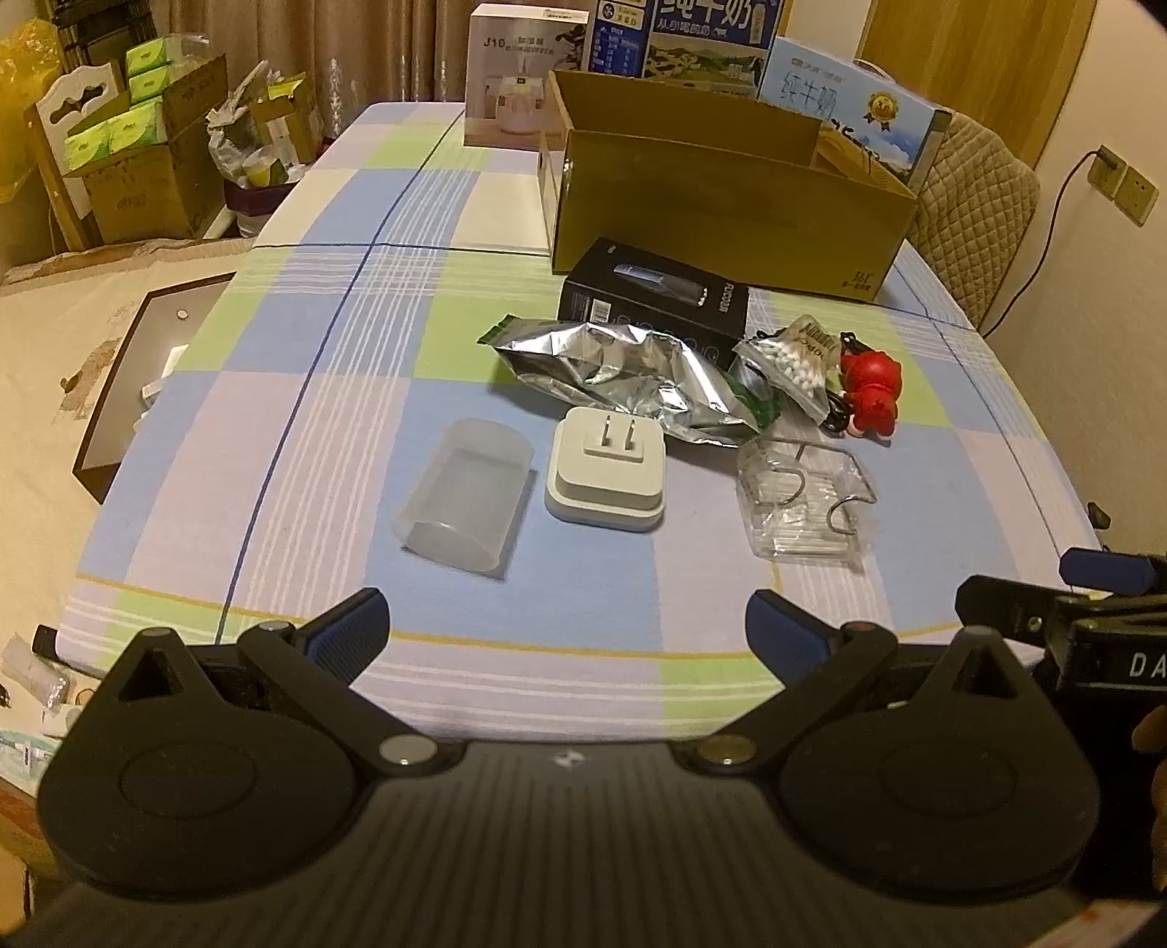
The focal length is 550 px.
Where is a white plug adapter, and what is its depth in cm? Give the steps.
Pixel: (607, 467)
Endpoints: (550, 459), (665, 478)
Span in the image = sqrt((665 - 550)^2 + (478 - 459)^2) = 117 px
Actual span: about 6.1 cm
Distance from the camera = focal length * actual span / span in the image = 550 * 6.1 / 117 = 28.7 cm
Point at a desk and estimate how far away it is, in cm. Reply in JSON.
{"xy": [328, 408], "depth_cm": 32.0}
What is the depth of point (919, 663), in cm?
7.6
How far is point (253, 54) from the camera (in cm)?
112.4
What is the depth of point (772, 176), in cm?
36.8
